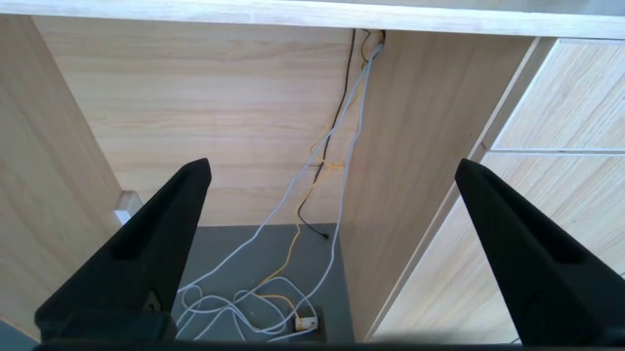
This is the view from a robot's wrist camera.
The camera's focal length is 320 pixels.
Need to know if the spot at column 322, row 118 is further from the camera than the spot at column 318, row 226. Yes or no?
No
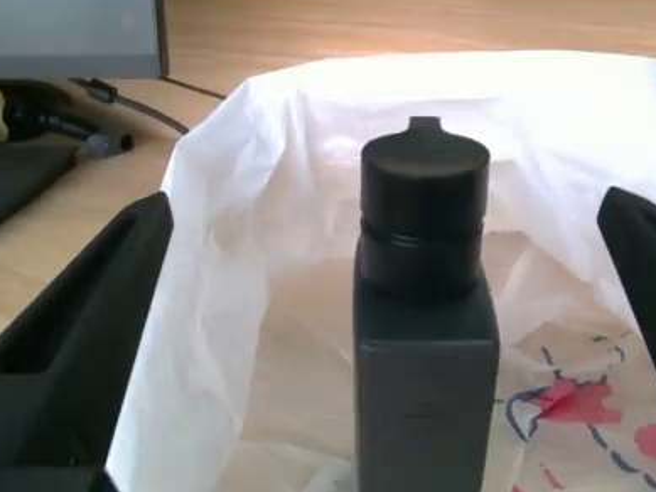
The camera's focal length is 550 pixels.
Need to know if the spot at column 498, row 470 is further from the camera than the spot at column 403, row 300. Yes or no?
Yes
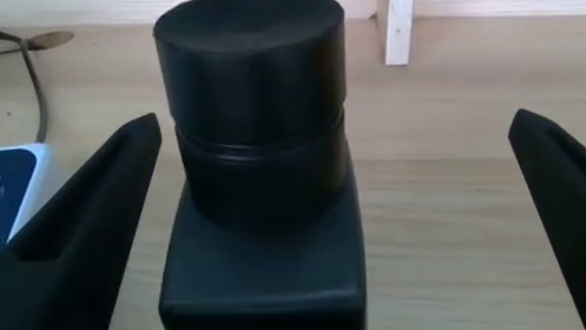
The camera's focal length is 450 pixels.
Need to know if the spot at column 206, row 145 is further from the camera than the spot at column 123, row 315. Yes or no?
No
